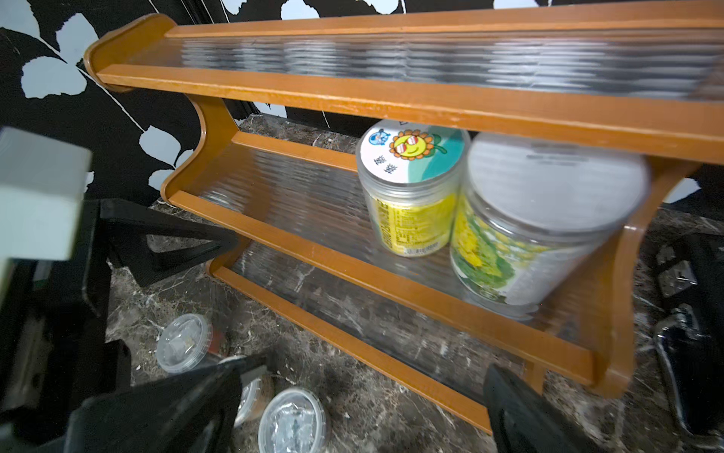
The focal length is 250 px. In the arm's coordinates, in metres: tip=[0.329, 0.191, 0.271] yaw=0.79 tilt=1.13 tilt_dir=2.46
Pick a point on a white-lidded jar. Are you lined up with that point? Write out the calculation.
White-lidded jar: at (411, 156)
Spot straight below the gripper: (403, 422)
Gap right in the image ≈ 0.034 m
Gap up in the image ≈ 0.133 m
Image right, in the arm's axes = (cos(yaw), sin(yaw)) = (cos(0.79), sin(0.79)) = (0.704, 0.710)
Image up, in the arm's axes = (-sin(yaw), cos(yaw)) = (-0.710, 0.704)
Move = gap right * image right + gap up * image up = 0.034 * (0.704, 0.710) + 0.133 * (-0.710, 0.704) = (-0.070, 0.118) m
New position = tip + move = (0.329, 0.191) + (-0.070, 0.118) = (0.259, 0.309) m
Length of the move = sqrt((-0.070)^2 + 0.118^2) = 0.137 m
Lined up (within 0.02 m)? 0.137 >= 0.02, so no
